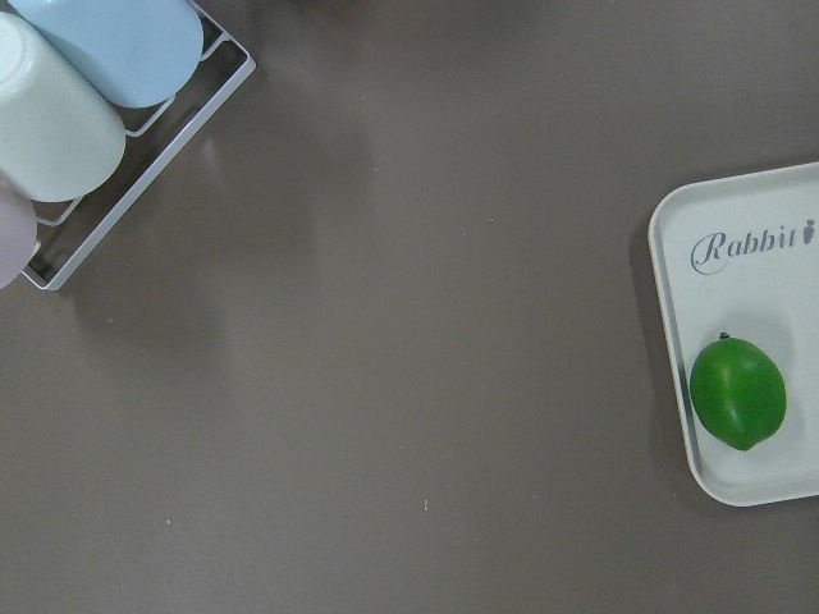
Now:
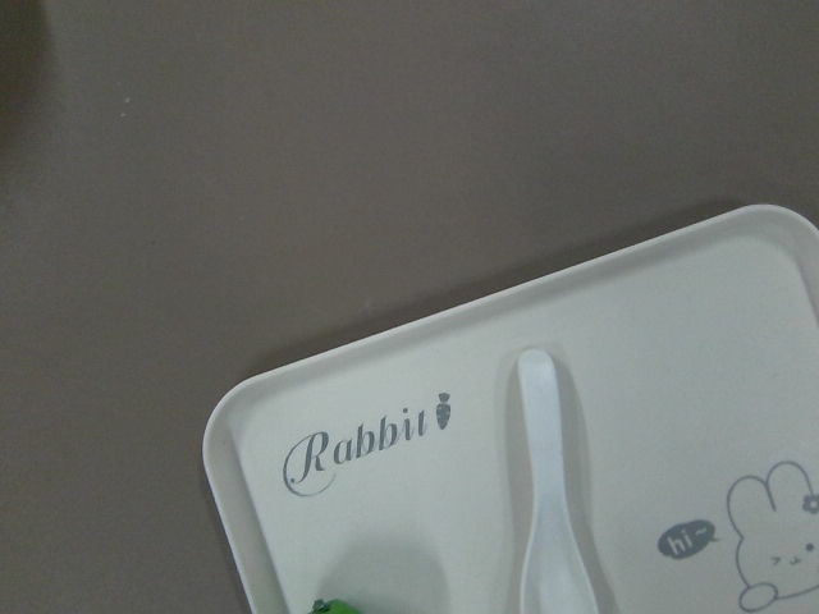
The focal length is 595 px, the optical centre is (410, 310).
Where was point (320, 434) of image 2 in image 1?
[720, 234]
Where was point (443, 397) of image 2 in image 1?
[810, 222]
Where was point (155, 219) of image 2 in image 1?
[627, 73]
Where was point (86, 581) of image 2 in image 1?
[542, 309]
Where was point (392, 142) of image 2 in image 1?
[797, 45]
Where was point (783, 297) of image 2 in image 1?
out of view
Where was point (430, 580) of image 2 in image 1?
[782, 344]
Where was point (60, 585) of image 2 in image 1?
[524, 309]
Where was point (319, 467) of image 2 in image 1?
[716, 256]
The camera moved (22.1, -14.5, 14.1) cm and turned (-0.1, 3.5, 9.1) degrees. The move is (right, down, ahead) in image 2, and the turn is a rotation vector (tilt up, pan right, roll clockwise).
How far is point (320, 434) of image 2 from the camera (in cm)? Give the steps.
Same point in image 1: (720, 234)
Lens distortion: small
Corrected for the turn = (720, 234) rotated by (0.1, -3.5, -9.1) degrees = (660, 191)
Shift in x = 660 - 320 = 340 px
Pixels from centre = 660 - 410 = 250 px
Depth = (focal length * move right - pixels from centre * move ahead) / shift = (595 * 22.1 - 250 * 14.1) / 340 = (13149.5 - 3525) / 340 = 9624.5 / 340 = 28.3 cm
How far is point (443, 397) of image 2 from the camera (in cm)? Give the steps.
Same point in image 1: (810, 222)
Lens distortion: small
Corrected for the turn = (810, 222) rotated by (0.1, -3.5, -9.1) degrees = (741, 167)
Shift in x = 741 - 443 = 298 px
Pixels from centre = 741 - 410 = 331 px
Depth = (focal length * move right - pixels from centre * move ahead) / shift = (595 * 22.1 - 331 * 14.1) / 298 = (13149.5 - 4667.1) / 298 = 8482.4 / 298 = 28.5 cm
